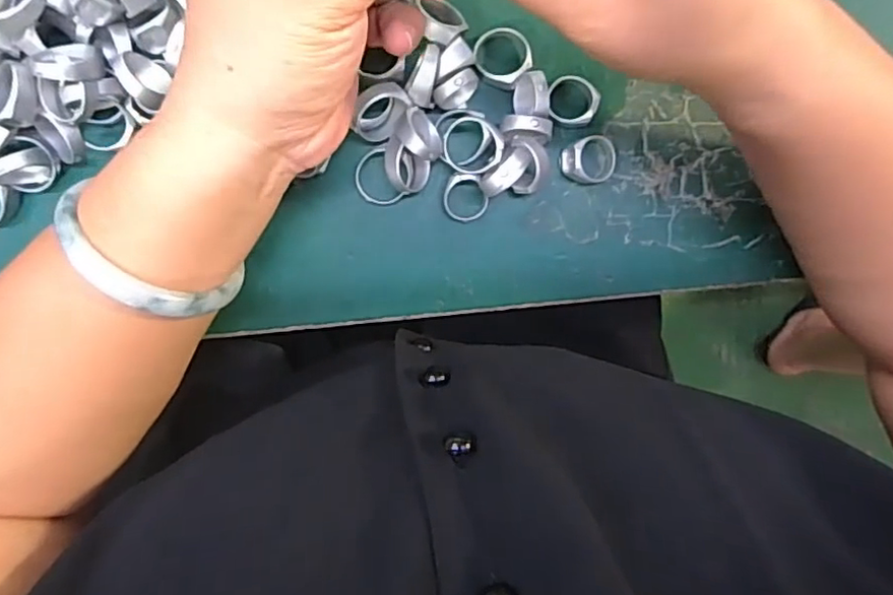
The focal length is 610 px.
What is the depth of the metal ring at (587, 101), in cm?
27.4
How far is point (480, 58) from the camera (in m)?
0.266
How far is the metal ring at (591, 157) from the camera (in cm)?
27.7
